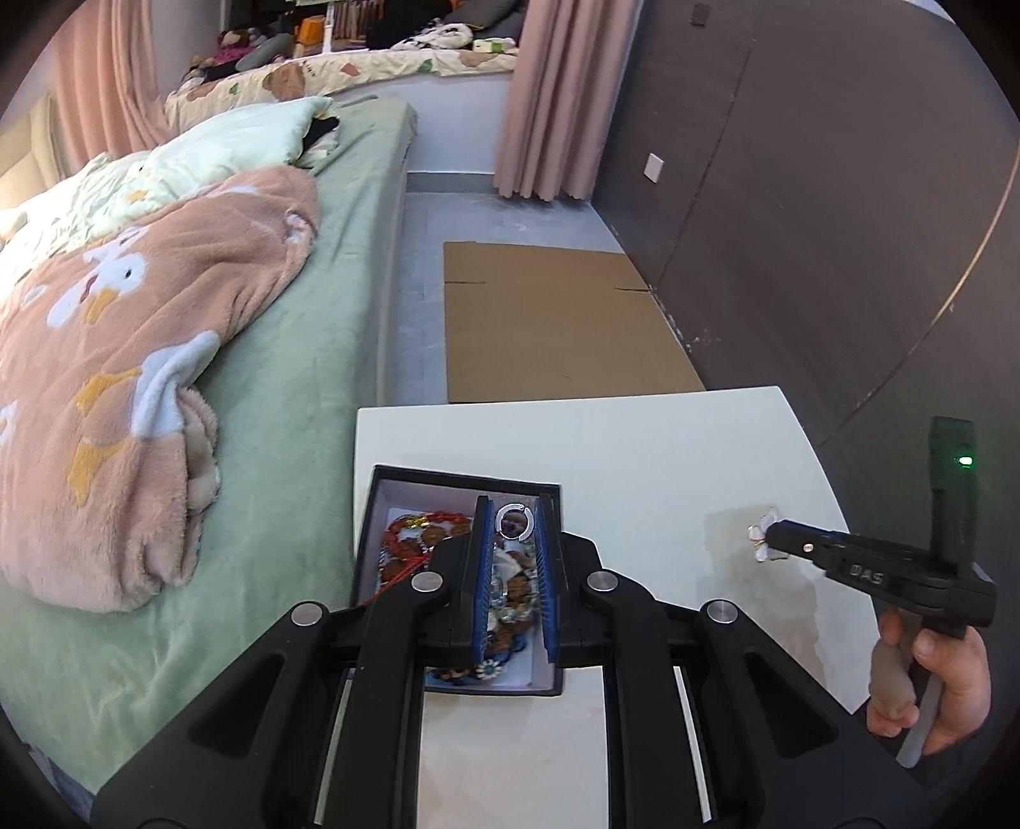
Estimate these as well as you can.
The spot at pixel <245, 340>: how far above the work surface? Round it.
0 centimetres

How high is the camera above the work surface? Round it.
25 centimetres

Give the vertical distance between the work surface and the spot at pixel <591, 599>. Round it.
18 centimetres

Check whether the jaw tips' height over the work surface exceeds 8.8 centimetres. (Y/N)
Y

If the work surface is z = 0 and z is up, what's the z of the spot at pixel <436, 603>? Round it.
18 centimetres

